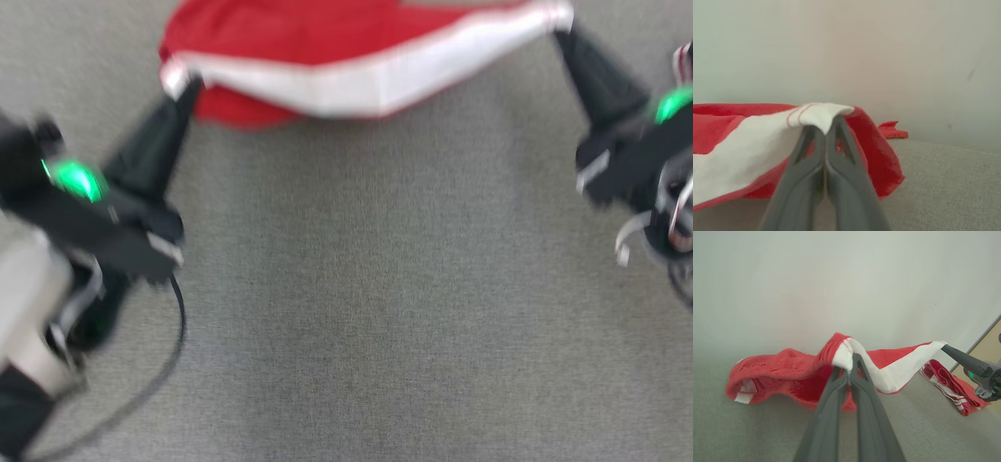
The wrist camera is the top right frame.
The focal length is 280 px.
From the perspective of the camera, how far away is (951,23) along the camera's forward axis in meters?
0.298

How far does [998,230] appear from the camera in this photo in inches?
7.47

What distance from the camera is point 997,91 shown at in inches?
12.38

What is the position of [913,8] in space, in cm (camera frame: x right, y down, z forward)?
(7.5, -12.2, 31.4)

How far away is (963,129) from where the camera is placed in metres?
0.369

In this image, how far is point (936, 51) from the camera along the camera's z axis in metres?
0.327

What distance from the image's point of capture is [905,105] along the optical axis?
1.299ft

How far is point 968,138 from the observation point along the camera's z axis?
373 millimetres

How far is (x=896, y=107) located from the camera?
405mm

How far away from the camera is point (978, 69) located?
0.311m

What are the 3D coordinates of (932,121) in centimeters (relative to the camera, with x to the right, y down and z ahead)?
(11.8, 0.7, 38.8)

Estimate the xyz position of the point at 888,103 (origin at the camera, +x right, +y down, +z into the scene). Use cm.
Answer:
(6.2, -1.9, 40.8)
